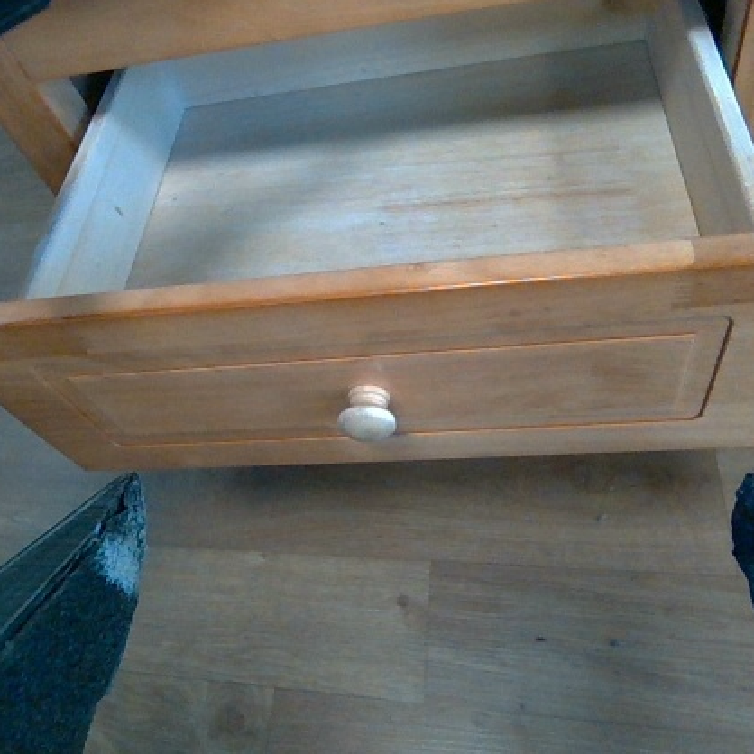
1. Fingertips: closer than 0.35 m to the drawer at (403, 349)?
yes
